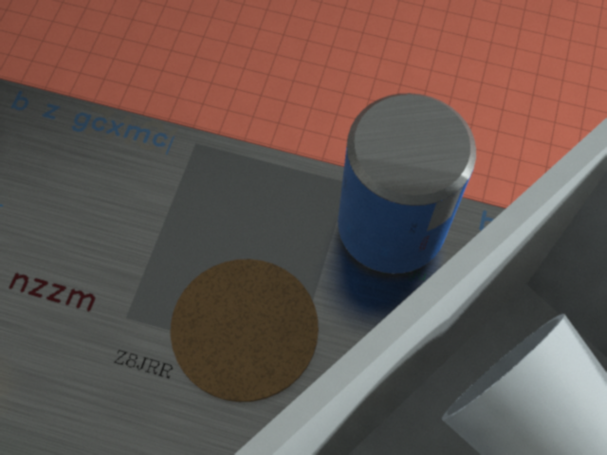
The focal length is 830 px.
Tell me which of the coaster at [244, 330] and the can at [403, 180] is more distant from the lens. The coaster.
What's the depth to the surface at [438, 153]? 467 mm.
Which lies at the greater depth: the surface at [542, 285] or the surface at [113, 41]? The surface at [113, 41].
